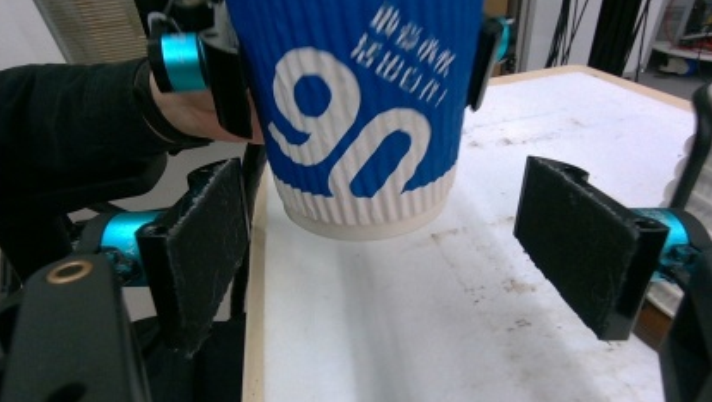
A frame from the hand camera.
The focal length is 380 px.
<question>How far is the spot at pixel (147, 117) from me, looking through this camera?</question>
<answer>approximately 263 mm</answer>
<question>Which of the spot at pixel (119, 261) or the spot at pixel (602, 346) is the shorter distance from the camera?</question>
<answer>the spot at pixel (119, 261)</answer>
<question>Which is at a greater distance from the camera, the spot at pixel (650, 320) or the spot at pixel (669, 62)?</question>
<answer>the spot at pixel (669, 62)</answer>
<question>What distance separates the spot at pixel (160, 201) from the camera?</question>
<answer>approximately 1971 mm</answer>
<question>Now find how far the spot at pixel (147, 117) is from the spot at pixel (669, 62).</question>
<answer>approximately 3147 mm</answer>
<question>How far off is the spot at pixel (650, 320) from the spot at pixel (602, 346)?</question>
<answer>approximately 30 mm</answer>
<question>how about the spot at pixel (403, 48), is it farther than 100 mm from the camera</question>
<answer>no</answer>
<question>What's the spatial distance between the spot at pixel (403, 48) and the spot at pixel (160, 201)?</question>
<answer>approximately 2159 mm</answer>
